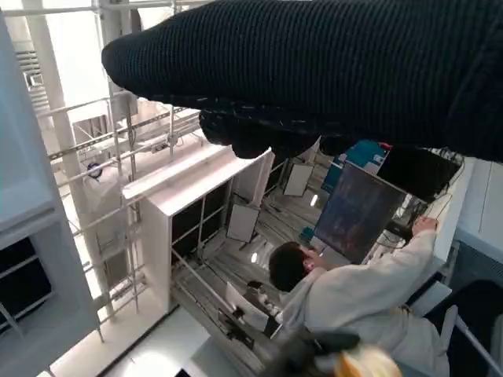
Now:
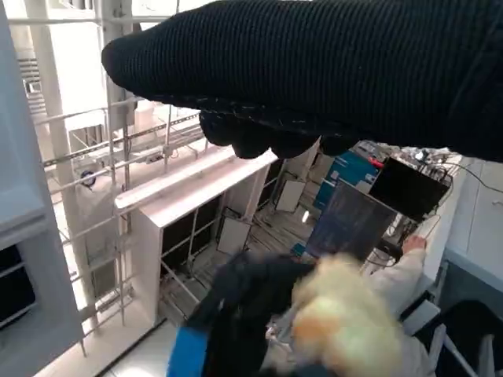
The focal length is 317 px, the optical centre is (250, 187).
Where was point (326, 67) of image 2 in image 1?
on the gripper
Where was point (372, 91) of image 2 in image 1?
on the gripper
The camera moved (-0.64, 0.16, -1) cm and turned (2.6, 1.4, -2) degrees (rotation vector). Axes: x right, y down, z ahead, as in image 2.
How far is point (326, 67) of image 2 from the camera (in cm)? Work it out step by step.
Match in image 1: it moves with the camera, so can't triangulate
Depth ≈ 5.9 cm
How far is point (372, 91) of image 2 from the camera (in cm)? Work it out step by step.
Match in image 1: it moves with the camera, so can't triangulate
Depth ≈ 5.7 cm
